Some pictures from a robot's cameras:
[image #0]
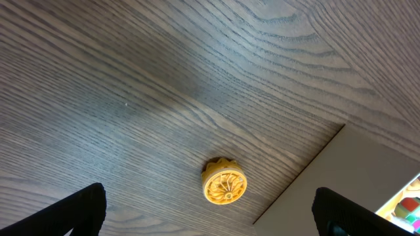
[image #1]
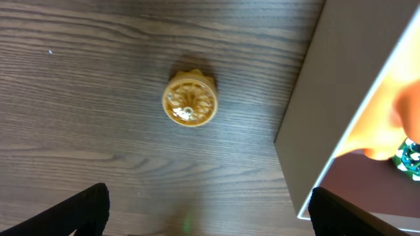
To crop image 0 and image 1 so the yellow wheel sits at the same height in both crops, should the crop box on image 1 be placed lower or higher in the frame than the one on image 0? higher
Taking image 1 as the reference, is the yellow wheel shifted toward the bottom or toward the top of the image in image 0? toward the bottom
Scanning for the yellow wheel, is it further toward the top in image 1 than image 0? yes
